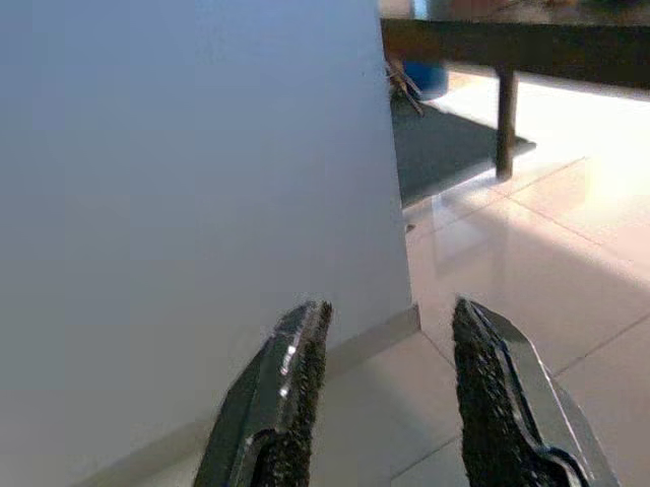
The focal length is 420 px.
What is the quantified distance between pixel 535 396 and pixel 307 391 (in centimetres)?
4.5

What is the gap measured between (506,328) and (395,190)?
0.726m

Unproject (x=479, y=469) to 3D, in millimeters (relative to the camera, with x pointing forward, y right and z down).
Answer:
(82, 30, 45)

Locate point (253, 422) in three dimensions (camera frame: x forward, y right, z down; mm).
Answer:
(71, -13, 31)

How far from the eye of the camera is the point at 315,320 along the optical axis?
10.1 cm

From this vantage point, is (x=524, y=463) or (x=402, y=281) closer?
(x=524, y=463)

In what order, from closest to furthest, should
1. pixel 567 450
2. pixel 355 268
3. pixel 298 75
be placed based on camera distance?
pixel 567 450, pixel 298 75, pixel 355 268

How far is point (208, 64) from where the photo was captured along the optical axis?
1.819 feet

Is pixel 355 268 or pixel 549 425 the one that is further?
pixel 355 268

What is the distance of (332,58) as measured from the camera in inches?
24.49

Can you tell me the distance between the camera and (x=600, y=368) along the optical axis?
86.5 centimetres

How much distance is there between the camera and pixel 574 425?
6.8 cm

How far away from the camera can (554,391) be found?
7.5 centimetres

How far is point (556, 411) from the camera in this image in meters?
0.071

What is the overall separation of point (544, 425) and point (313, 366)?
48mm

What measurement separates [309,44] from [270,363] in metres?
0.601

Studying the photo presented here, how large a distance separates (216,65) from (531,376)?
58.1 cm

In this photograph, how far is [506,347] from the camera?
84mm

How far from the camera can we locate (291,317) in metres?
0.104

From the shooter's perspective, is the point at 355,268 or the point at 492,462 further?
the point at 355,268

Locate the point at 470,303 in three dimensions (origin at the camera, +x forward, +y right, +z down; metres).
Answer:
(0.102, 0.035, 0.015)

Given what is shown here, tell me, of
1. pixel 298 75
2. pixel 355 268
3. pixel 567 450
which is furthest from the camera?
pixel 355 268

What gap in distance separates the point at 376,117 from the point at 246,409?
67.9cm
